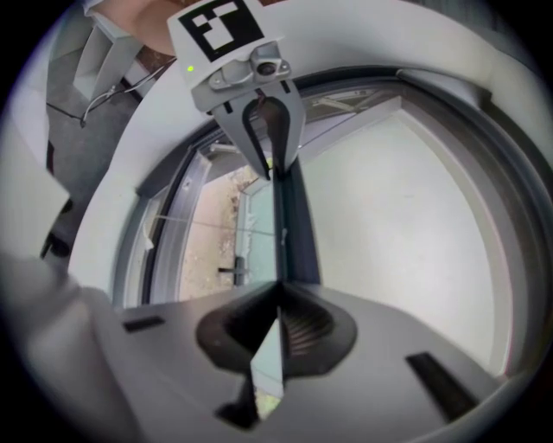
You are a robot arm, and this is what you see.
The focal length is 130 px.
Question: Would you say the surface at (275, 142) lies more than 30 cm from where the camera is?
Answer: no

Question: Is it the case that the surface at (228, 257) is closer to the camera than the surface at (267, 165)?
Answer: no

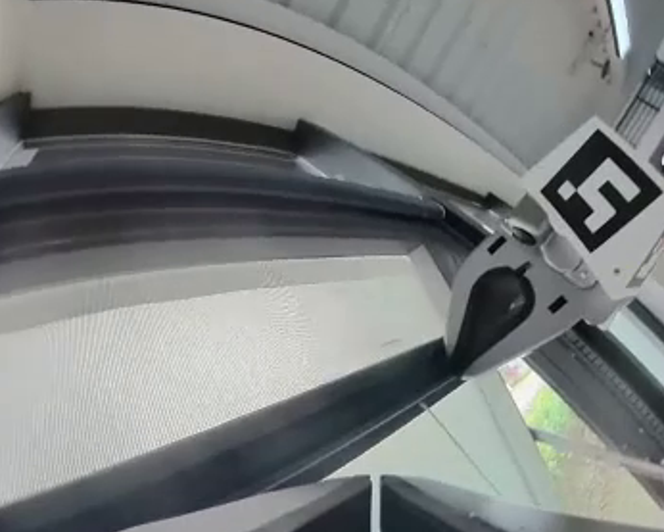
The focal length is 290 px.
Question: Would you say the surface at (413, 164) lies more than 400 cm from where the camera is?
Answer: no

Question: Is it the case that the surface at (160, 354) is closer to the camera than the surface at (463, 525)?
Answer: no

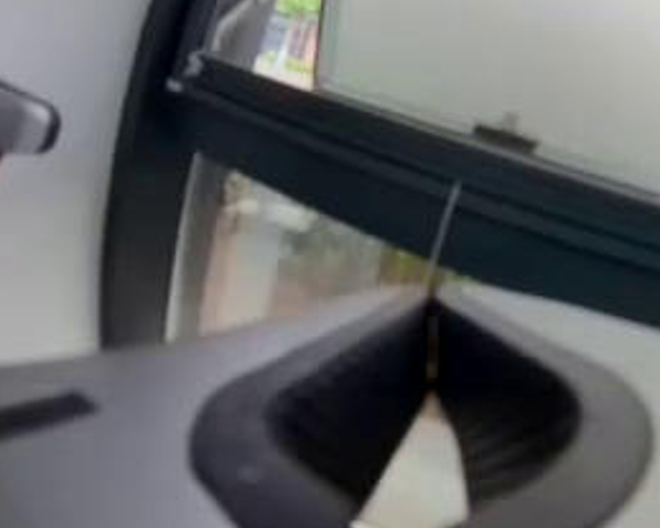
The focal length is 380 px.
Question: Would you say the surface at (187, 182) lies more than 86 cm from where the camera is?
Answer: no

